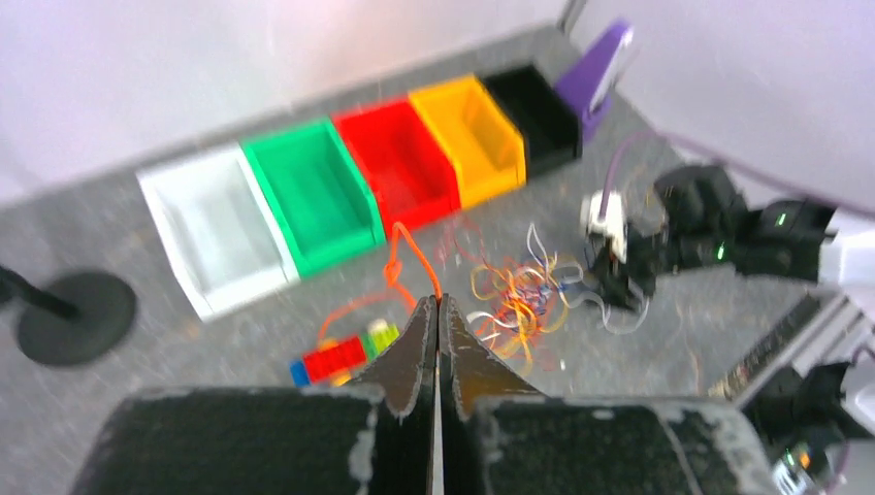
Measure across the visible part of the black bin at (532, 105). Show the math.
True size ≈ 18.3 cm
Edge pixels: (515, 68), (560, 165)
Apparent size = √((560 - 515)² + (165 - 68)²) = 107 px
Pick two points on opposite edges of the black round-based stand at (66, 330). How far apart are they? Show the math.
True size ≈ 10.4 cm
Edge pixels: (65, 365), (68, 275)
Apparent size = √((68 - 65)² + (365 - 275)²) = 90 px
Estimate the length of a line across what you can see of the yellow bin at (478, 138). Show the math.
True size ≈ 19.2 cm
Edge pixels: (448, 82), (502, 193)
Apparent size = √((502 - 448)² + (193 - 82)²) = 123 px
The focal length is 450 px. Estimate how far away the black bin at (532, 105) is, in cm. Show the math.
Distance from the camera = focal length × true size / apparent size = 450 × 18.3 / 107 = 77.0 cm
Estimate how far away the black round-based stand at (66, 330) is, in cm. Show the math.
Distance from the camera = focal length × true size / apparent size = 450 × 10.4 / 90 = 52.0 cm
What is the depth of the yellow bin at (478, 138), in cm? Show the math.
Distance from the camera = focal length × true size / apparent size = 450 × 19.2 / 123 = 70.2 cm
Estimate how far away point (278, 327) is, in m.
0.554
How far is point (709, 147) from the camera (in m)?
0.831
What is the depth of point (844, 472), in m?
0.618
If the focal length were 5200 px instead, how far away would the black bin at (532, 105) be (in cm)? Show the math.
Distance from the camera = focal length × true size / apparent size = 5200 × 18.3 / 107 = 889.3 cm
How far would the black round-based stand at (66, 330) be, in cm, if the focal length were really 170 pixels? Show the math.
Distance from the camera = focal length × true size / apparent size = 170 × 10.4 / 90 = 19.6 cm
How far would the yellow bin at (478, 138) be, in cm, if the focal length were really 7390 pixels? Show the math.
Distance from the camera = focal length × true size / apparent size = 7390 × 19.2 / 123 = 1153.6 cm
